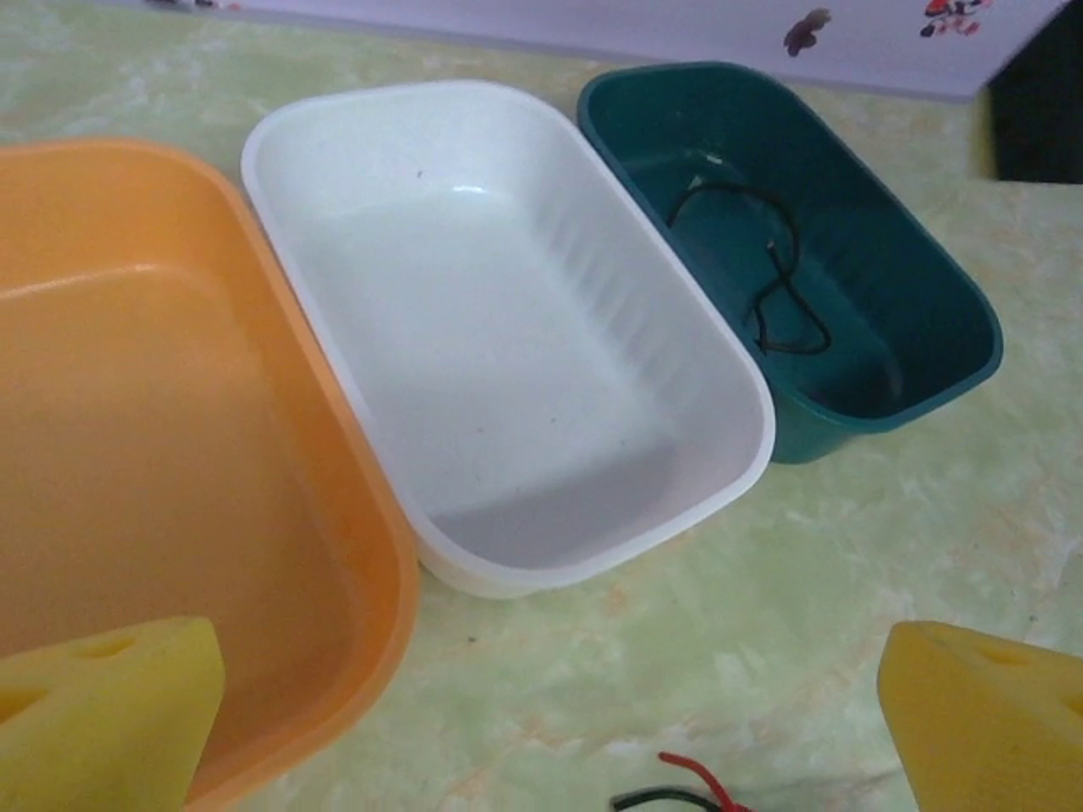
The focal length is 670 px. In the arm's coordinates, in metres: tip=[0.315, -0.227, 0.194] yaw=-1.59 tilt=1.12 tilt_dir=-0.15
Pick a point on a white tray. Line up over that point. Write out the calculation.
White tray: pixel (562, 406)
Spot straight below the gripper: (416, 749)
Offset right in the image ≈ 0.052 m
Offset up in the image ≈ 0.152 m
Image right, in the arm's axes = (cos(yaw), sin(yaw)) = (cos(-1.59), sin(-1.59)) = (-0.019, -1.000)
Image up, in the arm's axes = (-sin(yaw), cos(yaw)) = (1.000, -0.019)
Move = offset right × image right + offset up × image up = 0.052 × (-0.019, -1.000) + 0.152 × (1.000, -0.019) = (0.151, -0.055) m
New position = tip + move = (0.315, -0.227) + (0.151, -0.055) = (0.466, -0.282) m
Distance to move = √(0.151² + (-0.055)²) = 0.161 m
Already lined up (within 0.02 m)? 0.161 ≥ 0.02, so no
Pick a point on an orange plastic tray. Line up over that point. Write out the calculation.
Orange plastic tray: pixel (193, 472)
Spot straight below the gripper: (416, 749)
Offset right in the image ≈ -0.100 m
Offset up in the image ≈ 0.093 m
Image right, in the arm's axes = (cos(yaw), sin(yaw)) = (cos(-1.59), sin(-1.59)) = (-0.019, -1.000)
Image up, in the arm's axes = (-sin(yaw), cos(yaw)) = (1.000, -0.019)
Move = offset right × image right + offset up × image up = -0.100 × (-0.019, -1.000) + 0.093 × (1.000, -0.019) = (0.095, 0.098) m
New position = tip + move = (0.315, -0.227) + (0.095, 0.098) = (0.410, -0.129) m
Distance to move = √(0.095² + 0.098²) = 0.136 m
Already lined up (within 0.02 m)? 0.136 ≥ 0.02, so no
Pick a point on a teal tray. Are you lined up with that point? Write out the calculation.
Teal tray: pixel (916, 339)
Spot straight below the gripper: (416, 749)
Offset right in the image ≈ 0.256 m
Offset up in the image ≈ 0.220 m
Image right, in the arm's axes = (cos(yaw), sin(yaw)) = (cos(-1.59), sin(-1.59)) = (-0.019, -1.000)
Image up, in the arm's axes = (-sin(yaw), cos(yaw)) = (1.000, -0.019)
Move = offset right × image right + offset up × image up = 0.256 × (-0.019, -1.000) + 0.220 × (1.000, -0.019) = (0.215, -0.260) m
New position = tip + move = (0.315, -0.227) + (0.215, -0.260) = (0.530, -0.487) m
Distance to move = √(0.215² + (-0.260)²) = 0.337 m
Lined up (within 0.02 m)? 0.337 ≥ 0.02, so no
